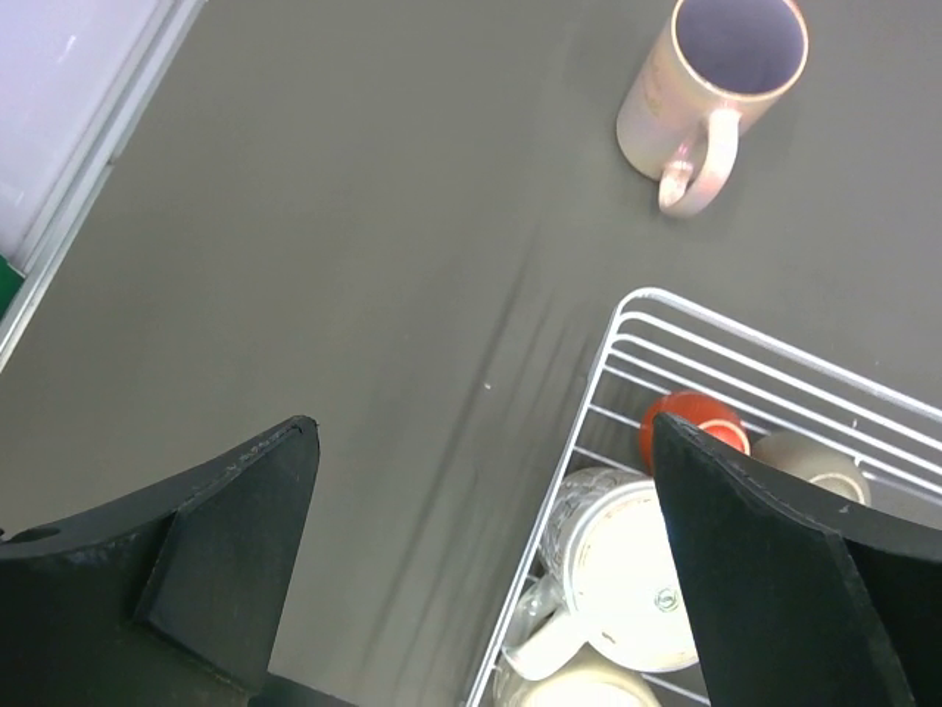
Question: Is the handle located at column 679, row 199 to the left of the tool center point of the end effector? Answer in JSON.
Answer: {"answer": false}

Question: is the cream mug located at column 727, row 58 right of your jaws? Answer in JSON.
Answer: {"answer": true}

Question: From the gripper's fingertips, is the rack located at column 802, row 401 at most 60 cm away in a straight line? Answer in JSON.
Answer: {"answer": true}

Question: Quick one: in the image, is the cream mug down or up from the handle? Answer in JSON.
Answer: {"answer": "up"}

